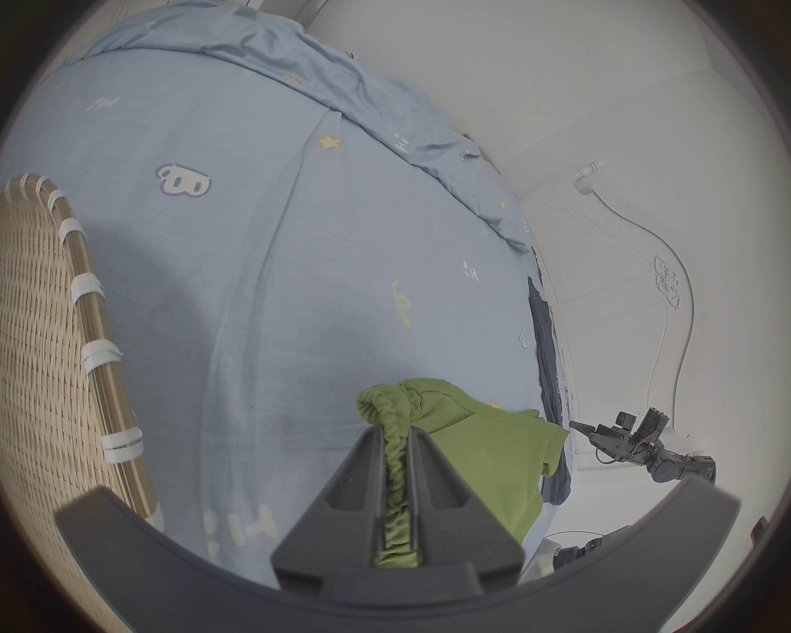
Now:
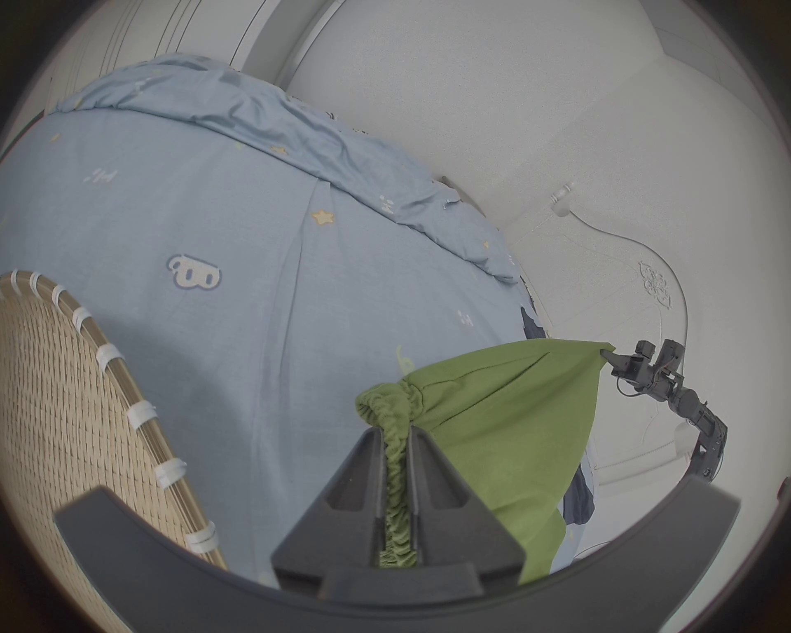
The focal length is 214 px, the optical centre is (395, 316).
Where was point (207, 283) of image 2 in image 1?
[194, 191]
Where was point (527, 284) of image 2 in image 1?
[537, 256]
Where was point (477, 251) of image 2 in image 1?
[492, 210]
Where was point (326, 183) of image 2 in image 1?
[337, 113]
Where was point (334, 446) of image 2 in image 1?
[310, 374]
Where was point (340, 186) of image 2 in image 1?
[352, 117]
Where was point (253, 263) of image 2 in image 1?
[247, 175]
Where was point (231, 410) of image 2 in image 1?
[199, 320]
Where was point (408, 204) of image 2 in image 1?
[424, 146]
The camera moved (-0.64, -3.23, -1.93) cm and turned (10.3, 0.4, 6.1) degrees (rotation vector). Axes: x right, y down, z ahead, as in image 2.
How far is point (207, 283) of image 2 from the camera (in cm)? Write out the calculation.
Same point in image 1: (194, 191)
Lens distortion: too large to triangulate
Depth ~ 14.8 cm
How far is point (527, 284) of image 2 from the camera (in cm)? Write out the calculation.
Same point in image 1: (537, 256)
Lens distortion: too large to triangulate
Depth ~ 102.8 cm
